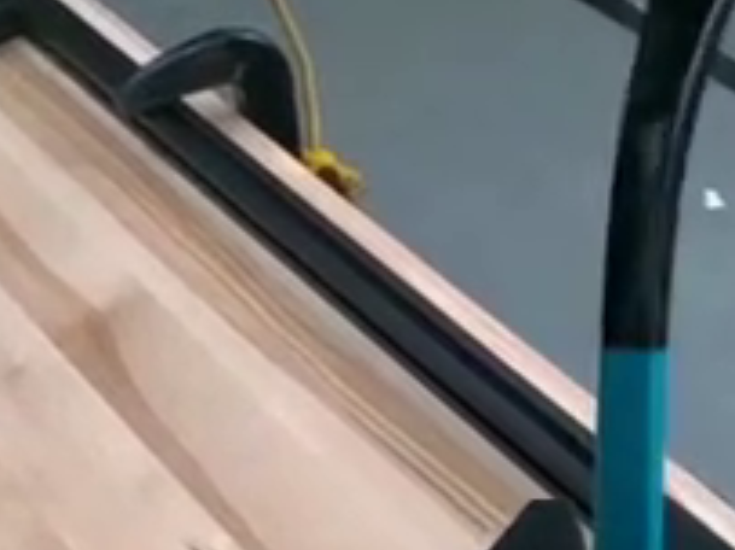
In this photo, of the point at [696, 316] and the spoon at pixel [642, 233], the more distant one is the point at [696, 316].
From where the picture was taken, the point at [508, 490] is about 420 mm away.
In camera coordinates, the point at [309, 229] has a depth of 505 mm.
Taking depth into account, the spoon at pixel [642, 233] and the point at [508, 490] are 346 mm apart.
